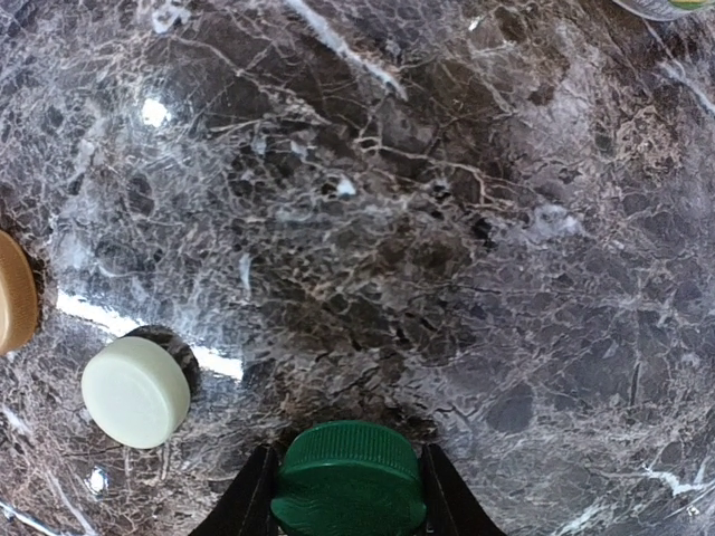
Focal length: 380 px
the cream-white cap seen at (135, 385) distance from viewpoint = 8.4 cm
claw alignment to the cream-white cap seen at (135, 385) = left: 5.4 cm, then up: 2.4 cm
fingertip distance (the dark green cap seen at (349, 475)) = 1.9 cm
